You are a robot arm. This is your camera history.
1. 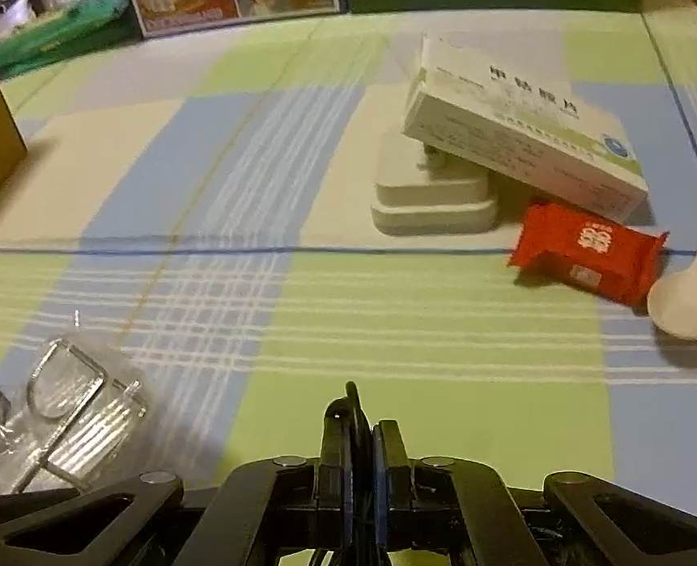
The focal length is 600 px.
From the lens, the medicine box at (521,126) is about 26.0 centimeters away.
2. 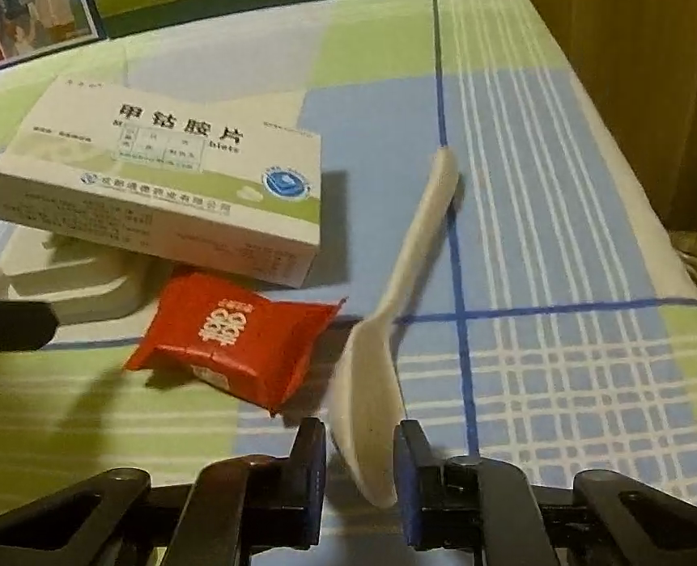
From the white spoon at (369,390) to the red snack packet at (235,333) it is 4.9 centimeters.
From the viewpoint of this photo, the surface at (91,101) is 22.6 centimeters away.
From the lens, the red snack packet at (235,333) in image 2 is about 19.7 centimeters away.
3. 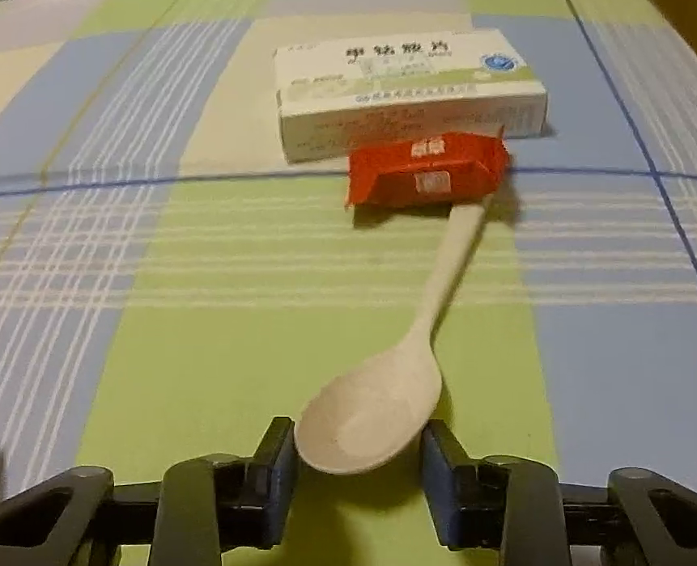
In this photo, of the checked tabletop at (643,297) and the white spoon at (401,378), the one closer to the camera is the white spoon.
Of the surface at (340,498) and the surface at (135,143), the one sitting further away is the surface at (135,143).
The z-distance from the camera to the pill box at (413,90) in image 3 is 26.2 centimeters.
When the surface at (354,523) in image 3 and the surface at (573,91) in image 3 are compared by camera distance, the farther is the surface at (573,91) in image 3.
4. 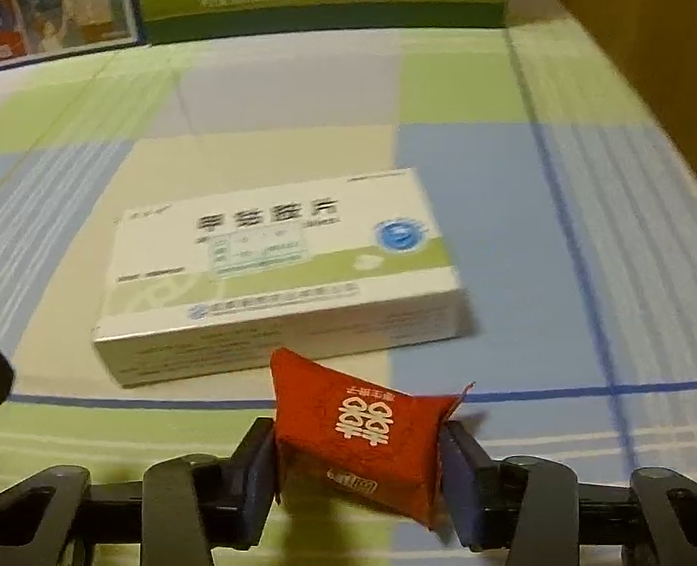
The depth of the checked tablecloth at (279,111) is 33.7 centimeters.
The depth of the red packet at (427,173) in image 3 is 23.3 centimeters.
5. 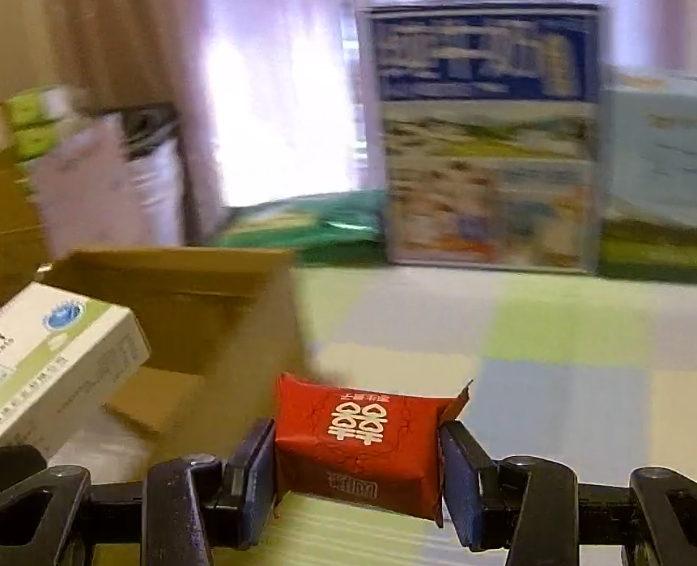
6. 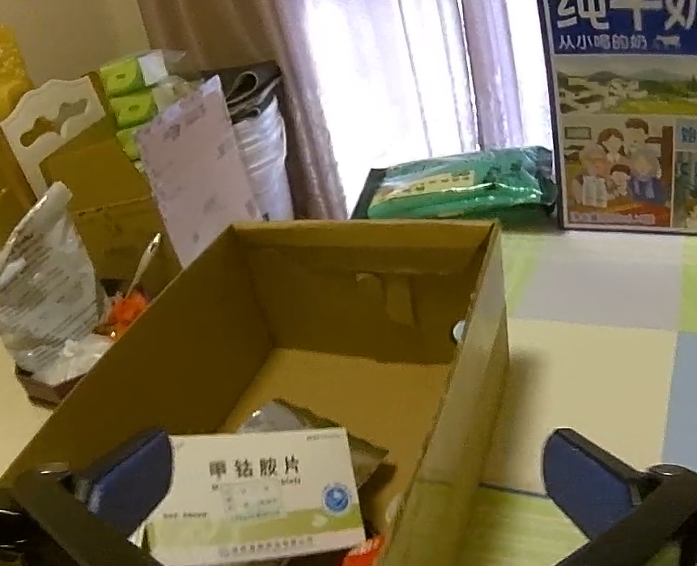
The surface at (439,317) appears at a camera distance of 44.8 centimeters.
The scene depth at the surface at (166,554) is 27.9 centimeters.
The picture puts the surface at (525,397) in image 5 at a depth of 46.8 centimeters.
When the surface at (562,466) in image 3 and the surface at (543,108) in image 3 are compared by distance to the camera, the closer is the surface at (562,466) in image 3.
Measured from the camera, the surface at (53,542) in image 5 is 6.6 centimeters away.
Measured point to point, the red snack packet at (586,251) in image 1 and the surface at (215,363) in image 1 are 17.3 centimeters apart.
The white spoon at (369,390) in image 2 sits 18.0 centimeters from the camera.
